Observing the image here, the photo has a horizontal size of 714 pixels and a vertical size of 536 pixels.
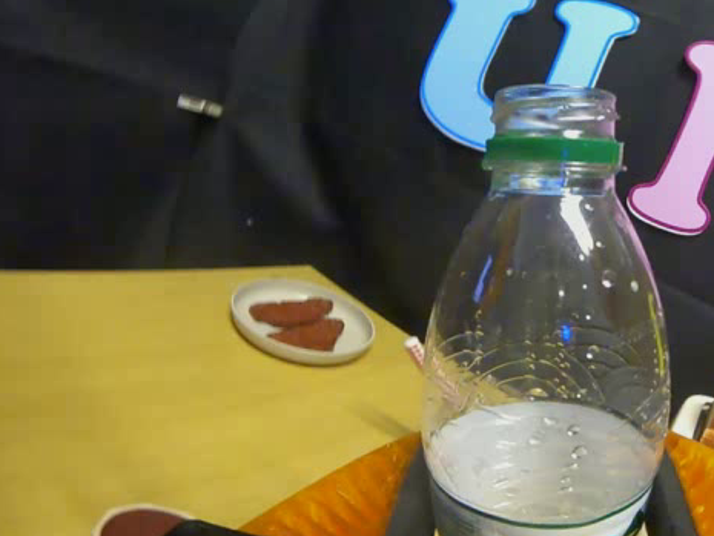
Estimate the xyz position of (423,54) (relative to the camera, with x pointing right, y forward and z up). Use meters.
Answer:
(0.090, 0.793, 0.417)

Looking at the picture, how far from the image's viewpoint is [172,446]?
43.8cm

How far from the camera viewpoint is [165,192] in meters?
1.12

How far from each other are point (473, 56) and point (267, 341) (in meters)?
0.58

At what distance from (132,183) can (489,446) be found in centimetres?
114.1

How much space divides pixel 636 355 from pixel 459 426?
1.66 inches

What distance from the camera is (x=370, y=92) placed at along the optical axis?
876 millimetres

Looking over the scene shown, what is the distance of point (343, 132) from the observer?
92.4 cm

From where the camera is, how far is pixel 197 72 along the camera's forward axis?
1031mm

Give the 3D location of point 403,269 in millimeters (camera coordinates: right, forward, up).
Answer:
(76, 842, -3)

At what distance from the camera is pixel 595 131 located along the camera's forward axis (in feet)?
0.30

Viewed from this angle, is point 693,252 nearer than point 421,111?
Yes

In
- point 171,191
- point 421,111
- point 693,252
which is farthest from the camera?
point 171,191

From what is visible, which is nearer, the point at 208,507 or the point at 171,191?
the point at 208,507

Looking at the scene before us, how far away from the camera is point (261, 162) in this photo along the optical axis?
1050 millimetres

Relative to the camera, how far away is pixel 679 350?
0.53 meters

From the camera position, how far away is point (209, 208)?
113.1 centimetres

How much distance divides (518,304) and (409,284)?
741 millimetres

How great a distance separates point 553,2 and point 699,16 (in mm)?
230

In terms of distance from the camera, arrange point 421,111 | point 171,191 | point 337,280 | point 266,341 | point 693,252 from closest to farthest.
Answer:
point 693,252, point 266,341, point 421,111, point 337,280, point 171,191

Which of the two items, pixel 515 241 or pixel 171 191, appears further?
pixel 171 191

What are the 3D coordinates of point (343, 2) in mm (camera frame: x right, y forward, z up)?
(-77, 933, 623)
